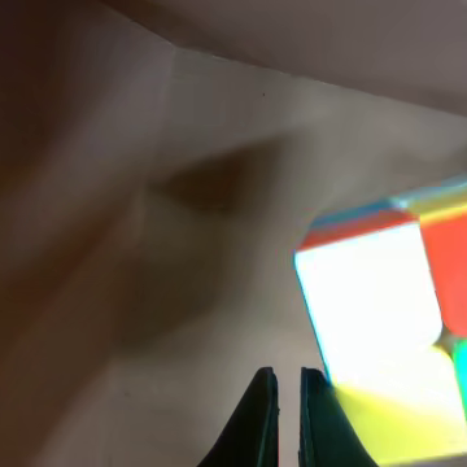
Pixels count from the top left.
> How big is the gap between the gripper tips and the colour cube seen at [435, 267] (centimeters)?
Close to 4.2 centimeters.
